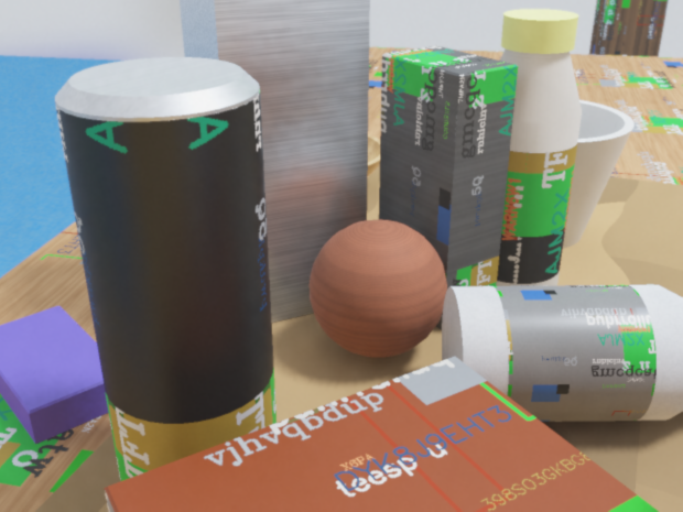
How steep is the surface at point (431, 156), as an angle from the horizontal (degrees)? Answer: 90°
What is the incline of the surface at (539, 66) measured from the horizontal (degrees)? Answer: 72°
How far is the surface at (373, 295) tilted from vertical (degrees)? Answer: 25°
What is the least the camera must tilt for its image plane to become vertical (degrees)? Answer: 27°
